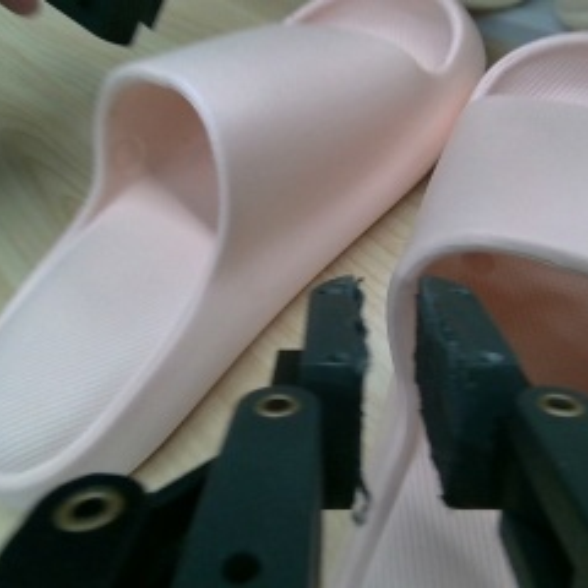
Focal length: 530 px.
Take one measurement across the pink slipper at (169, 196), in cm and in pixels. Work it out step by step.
True span ~ 9.6 cm
Edges: (96, 124), (281, 306)
Span in pixels = sqrt((281 - 96)**2 + (306 - 124)**2) = 260 px
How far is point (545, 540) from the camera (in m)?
0.067
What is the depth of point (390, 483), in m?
0.167
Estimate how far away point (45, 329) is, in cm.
19.2
